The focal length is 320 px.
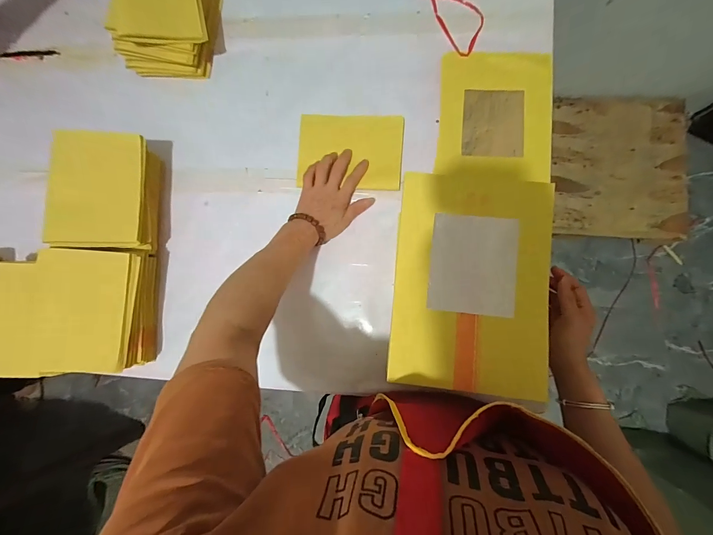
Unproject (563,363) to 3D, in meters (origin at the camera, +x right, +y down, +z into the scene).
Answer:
(0.261, 0.121, 0.406)

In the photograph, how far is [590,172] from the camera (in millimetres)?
1275

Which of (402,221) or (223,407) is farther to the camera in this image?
(402,221)

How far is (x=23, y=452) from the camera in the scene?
1373mm

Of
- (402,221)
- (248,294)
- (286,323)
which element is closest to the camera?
(248,294)

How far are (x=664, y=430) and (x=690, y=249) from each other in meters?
0.709

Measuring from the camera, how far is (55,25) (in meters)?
0.587

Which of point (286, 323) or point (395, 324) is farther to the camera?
point (286, 323)

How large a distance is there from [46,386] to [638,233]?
8.635 feet

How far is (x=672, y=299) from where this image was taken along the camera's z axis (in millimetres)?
1302

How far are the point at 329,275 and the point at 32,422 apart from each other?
1.780m

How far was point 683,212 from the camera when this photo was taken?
3.967 feet

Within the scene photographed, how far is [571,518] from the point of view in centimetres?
19.3

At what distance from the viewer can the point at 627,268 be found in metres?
1.314

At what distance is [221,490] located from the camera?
7.31 inches

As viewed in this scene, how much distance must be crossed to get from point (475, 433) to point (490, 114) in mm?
454

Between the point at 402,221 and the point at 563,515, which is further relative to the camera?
the point at 402,221

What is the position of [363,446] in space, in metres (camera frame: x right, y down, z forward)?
(0.005, 0.130, 0.234)

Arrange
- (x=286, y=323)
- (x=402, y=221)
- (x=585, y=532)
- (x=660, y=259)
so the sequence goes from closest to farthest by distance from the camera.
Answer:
(x=585, y=532) < (x=402, y=221) < (x=286, y=323) < (x=660, y=259)

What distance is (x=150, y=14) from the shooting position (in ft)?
1.618

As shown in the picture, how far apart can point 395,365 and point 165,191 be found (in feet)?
1.534

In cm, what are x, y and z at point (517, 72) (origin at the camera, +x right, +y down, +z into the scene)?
(24.4, -29.6, 48.8)

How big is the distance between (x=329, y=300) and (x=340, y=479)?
11.61 inches
